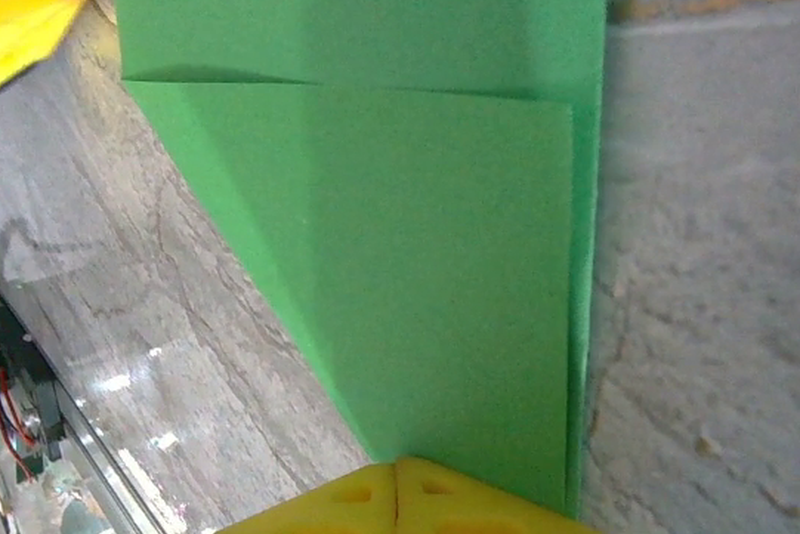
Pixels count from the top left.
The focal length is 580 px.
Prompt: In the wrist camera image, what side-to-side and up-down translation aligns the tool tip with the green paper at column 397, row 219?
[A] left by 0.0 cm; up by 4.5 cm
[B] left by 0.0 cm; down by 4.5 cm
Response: A

